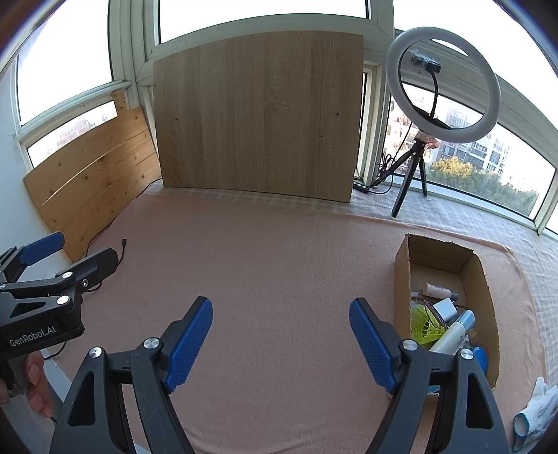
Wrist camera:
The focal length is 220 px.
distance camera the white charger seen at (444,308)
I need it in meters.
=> About 0.245 m
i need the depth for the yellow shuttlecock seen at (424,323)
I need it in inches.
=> About 8.8 in
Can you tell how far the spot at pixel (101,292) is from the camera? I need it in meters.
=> About 0.315 m
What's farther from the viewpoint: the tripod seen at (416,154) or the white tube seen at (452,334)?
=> The tripod
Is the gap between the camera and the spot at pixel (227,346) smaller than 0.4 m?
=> Yes
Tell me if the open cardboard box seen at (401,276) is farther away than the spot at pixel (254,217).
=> No
